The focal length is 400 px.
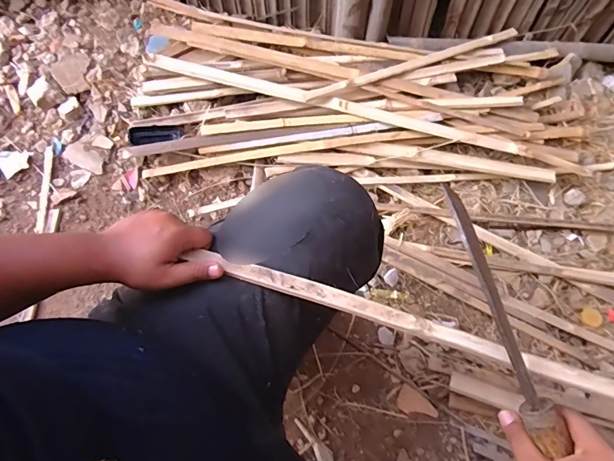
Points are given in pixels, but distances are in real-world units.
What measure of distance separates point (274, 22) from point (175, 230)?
761 mm

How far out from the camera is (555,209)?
905mm

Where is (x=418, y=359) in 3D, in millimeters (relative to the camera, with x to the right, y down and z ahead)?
(218, 251, 789)

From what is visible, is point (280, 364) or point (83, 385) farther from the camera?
point (280, 364)

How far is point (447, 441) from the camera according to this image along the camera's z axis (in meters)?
0.755

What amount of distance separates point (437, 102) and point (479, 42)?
0.198 meters

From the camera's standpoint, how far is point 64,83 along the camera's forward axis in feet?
3.062

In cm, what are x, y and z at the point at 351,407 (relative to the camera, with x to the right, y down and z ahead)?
(8.6, 34.0, 77.8)

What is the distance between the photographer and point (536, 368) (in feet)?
1.238

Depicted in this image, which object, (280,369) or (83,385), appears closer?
(83,385)

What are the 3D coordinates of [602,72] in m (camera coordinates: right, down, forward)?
(0.789, -0.422, 1.041)

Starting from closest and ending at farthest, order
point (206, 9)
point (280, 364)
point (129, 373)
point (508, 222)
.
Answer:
1. point (129, 373)
2. point (280, 364)
3. point (508, 222)
4. point (206, 9)

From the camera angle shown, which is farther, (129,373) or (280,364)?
(280,364)

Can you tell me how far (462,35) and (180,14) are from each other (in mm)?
710

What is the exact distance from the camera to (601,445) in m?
0.331

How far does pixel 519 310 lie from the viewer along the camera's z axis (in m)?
0.805

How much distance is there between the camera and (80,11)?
39.38 inches

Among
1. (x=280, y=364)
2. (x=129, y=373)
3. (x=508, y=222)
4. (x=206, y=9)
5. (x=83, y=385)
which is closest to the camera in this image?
(x=83, y=385)

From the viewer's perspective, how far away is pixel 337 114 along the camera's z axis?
2.875 ft

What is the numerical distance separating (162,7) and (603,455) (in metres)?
1.152

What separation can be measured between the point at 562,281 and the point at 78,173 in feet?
3.603

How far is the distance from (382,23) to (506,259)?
60.9 cm

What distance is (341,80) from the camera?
0.892 meters
